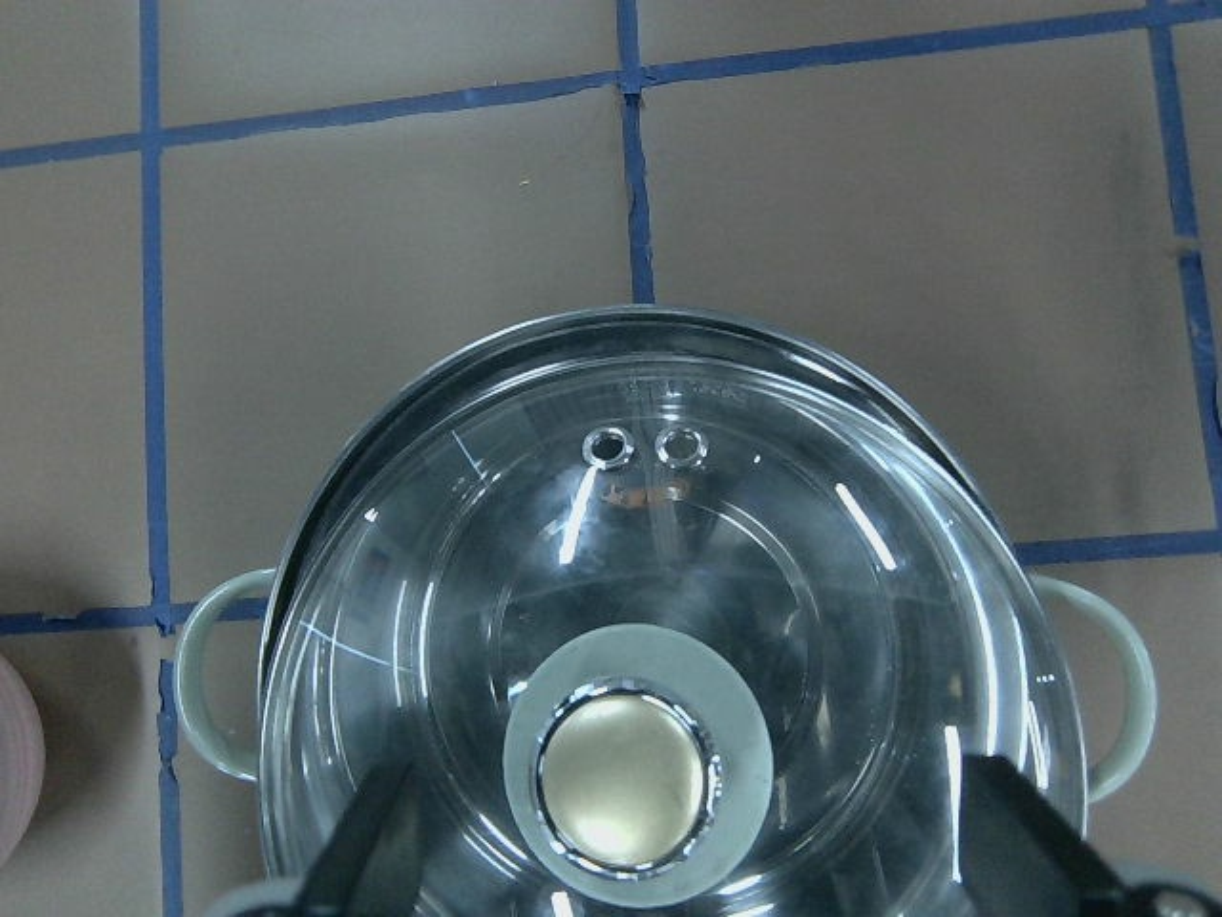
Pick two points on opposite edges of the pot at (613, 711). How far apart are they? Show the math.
Real size ~ 29.6 cm
Edge pixels: (197, 609), (1118, 614)
Size in pixels = sqrt((1118 - 197)**2 + (614 - 609)**2) = 921 px
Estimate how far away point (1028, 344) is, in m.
0.396
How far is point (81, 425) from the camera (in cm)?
44.1
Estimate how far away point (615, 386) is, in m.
0.291
